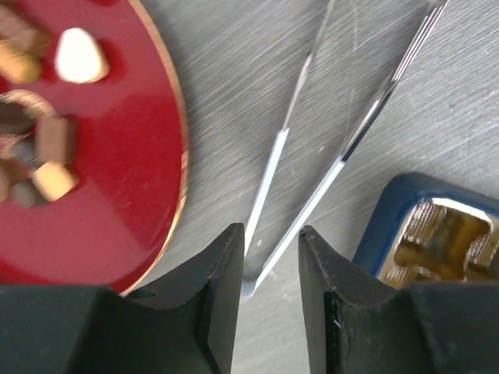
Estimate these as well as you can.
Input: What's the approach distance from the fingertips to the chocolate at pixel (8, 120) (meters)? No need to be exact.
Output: 0.12 m
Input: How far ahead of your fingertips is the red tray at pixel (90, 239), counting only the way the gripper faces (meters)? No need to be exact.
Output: 0.07 m
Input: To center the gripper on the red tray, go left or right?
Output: Left
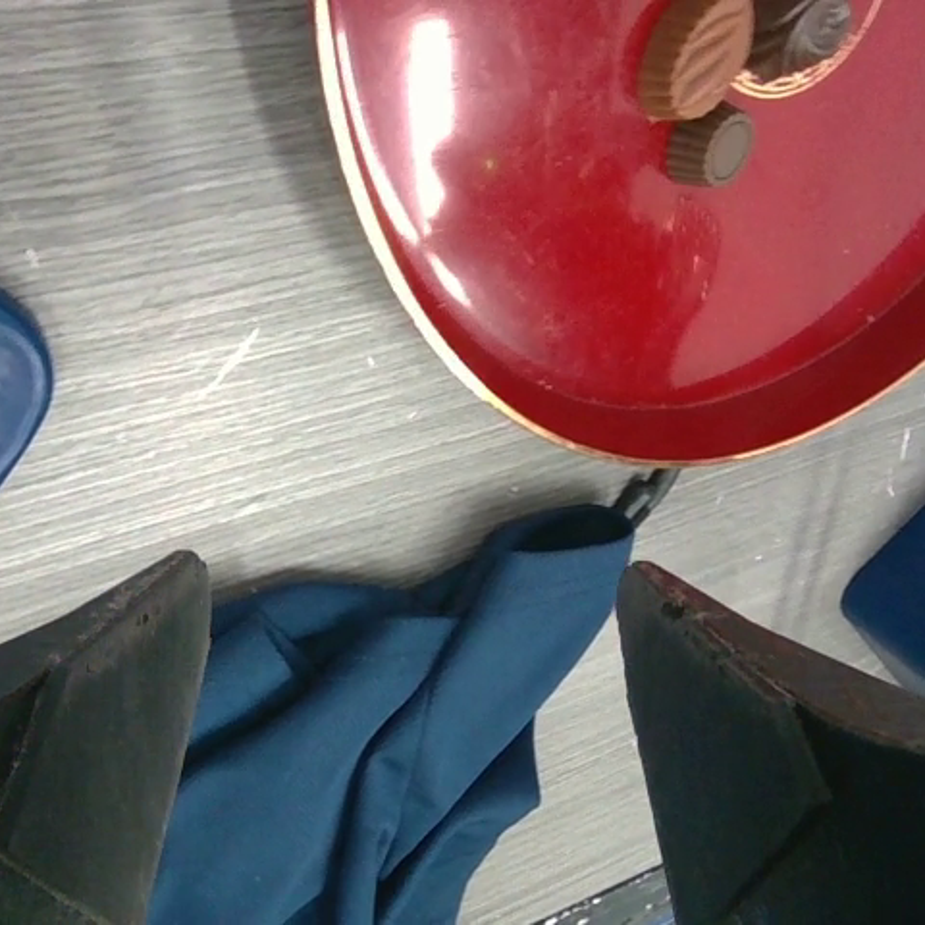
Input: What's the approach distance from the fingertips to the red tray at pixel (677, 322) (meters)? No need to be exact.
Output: 0.14 m
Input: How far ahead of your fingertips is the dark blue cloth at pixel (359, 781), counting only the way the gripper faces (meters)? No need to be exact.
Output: 0.02 m
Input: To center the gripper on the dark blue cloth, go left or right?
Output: Left
